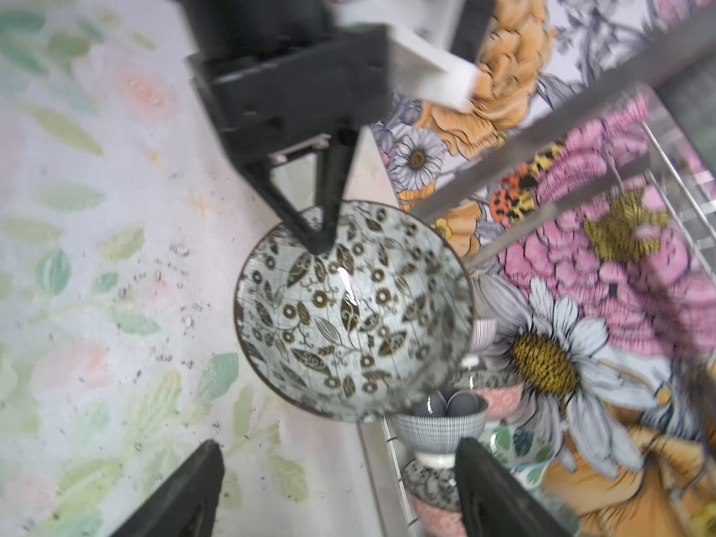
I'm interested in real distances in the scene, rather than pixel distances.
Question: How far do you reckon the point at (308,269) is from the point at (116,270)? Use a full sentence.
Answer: The distance from the point at (308,269) to the point at (116,270) is 18.5 centimetres.

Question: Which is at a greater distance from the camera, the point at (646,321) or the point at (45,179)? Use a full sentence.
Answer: Checking the point at (646,321) against the point at (45,179), the farther from the camera turns out to be the point at (646,321).

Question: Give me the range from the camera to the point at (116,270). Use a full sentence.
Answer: The distance from the camera to the point at (116,270) comes out to 24.7 centimetres.

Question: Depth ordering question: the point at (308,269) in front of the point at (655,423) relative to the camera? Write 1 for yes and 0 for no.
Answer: 1

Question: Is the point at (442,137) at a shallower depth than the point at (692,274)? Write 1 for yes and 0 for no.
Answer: 0

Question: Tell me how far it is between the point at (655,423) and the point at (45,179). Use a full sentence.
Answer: The distance from the point at (655,423) to the point at (45,179) is 75.4 centimetres.

